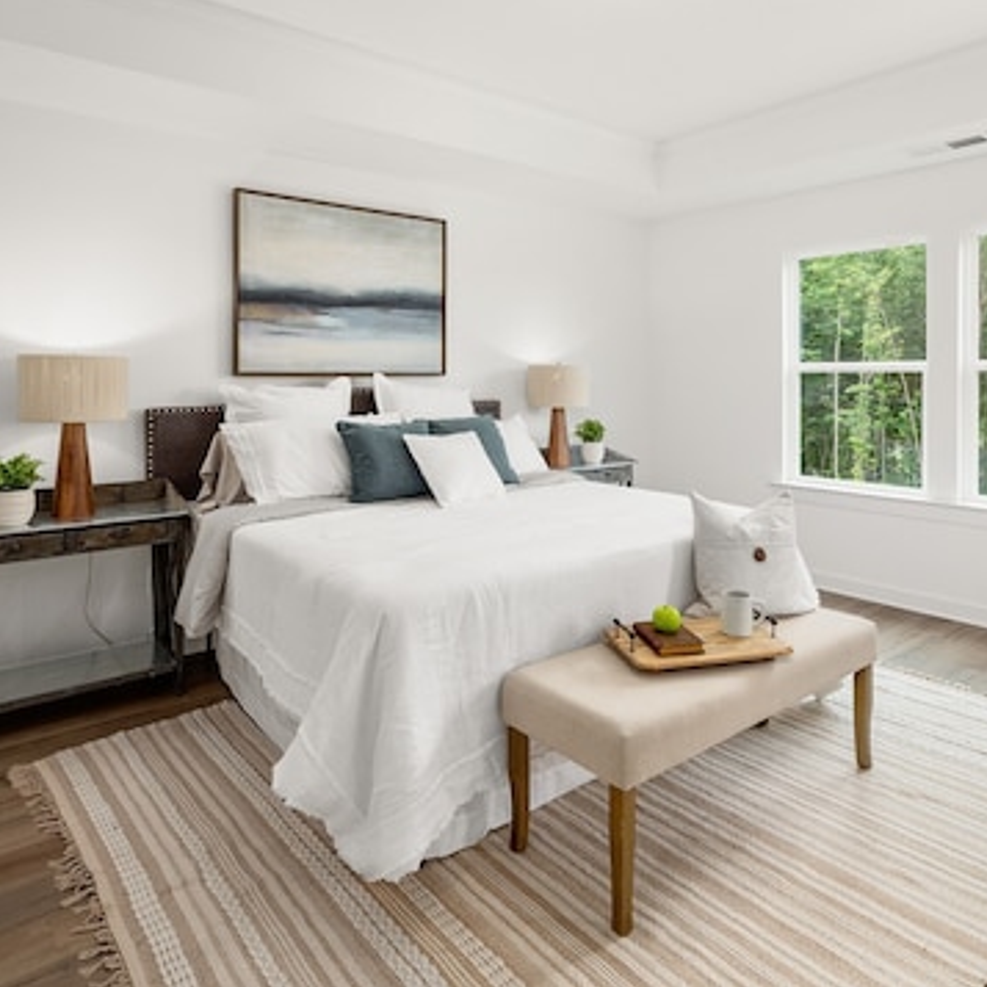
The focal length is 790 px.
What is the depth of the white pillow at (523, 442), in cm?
396.9
